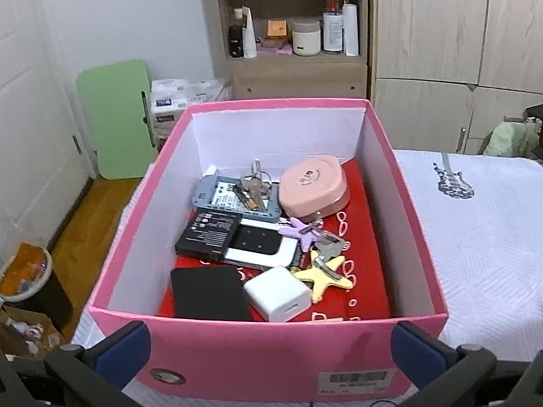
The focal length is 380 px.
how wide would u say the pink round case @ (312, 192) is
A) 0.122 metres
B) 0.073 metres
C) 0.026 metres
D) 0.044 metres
B
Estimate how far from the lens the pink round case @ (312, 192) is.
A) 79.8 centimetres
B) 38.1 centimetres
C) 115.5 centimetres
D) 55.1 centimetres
B
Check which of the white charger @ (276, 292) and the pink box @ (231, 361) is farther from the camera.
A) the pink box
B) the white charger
B
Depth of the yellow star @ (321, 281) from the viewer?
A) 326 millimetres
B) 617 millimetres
A
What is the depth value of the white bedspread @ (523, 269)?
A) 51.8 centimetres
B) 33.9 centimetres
B
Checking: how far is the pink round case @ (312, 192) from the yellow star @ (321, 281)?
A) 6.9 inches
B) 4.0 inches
B
